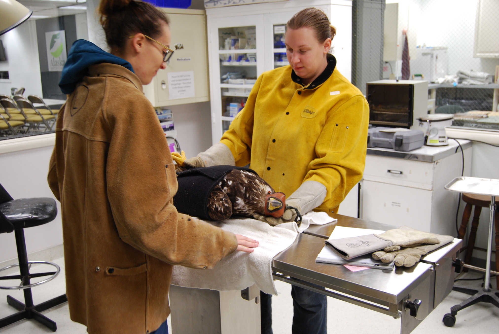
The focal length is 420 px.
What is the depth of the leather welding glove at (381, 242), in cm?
135.1
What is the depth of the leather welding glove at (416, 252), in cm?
128.1
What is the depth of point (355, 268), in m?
1.27
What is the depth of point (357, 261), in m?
1.31
